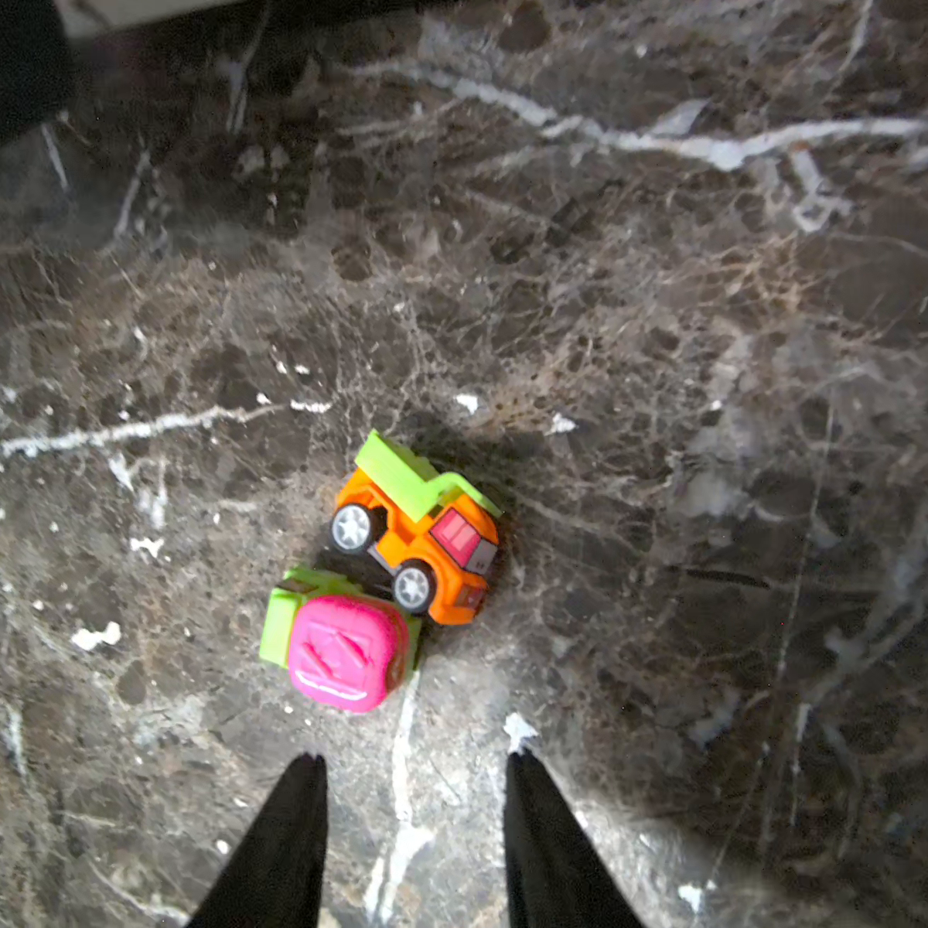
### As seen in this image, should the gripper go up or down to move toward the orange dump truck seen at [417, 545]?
up

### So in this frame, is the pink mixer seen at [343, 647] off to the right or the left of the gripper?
left

